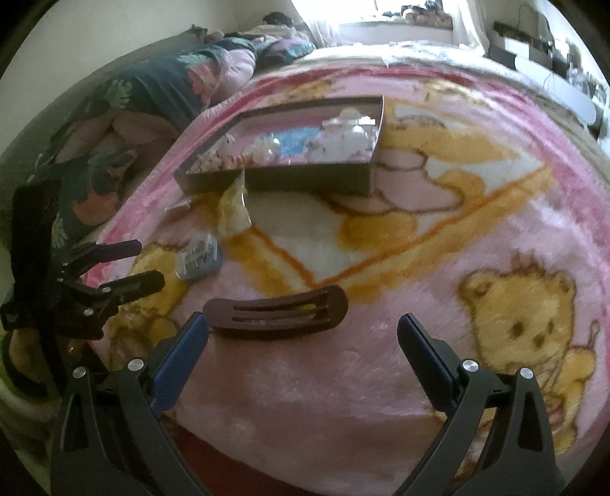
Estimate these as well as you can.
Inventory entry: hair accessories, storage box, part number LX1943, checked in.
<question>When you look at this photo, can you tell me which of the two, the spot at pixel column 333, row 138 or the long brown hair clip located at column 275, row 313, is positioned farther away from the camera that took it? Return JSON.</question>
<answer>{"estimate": "spot at pixel column 333, row 138"}</answer>
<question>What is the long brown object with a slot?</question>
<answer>A hair clip.</answer>
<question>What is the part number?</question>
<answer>LX1943</answer>
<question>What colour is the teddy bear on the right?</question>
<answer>The teddy bear is yellow.</answer>
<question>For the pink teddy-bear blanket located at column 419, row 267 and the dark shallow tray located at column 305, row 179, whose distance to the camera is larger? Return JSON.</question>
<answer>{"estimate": "dark shallow tray"}</answer>
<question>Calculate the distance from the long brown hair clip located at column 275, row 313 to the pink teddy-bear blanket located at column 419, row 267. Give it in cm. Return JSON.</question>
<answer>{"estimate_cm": 11.6}</answer>
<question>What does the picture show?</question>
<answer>A gripper is held over a bed with a pink teddy-bear blanket, where a brown hair clip, small packets and a dark box of items lie.</answer>
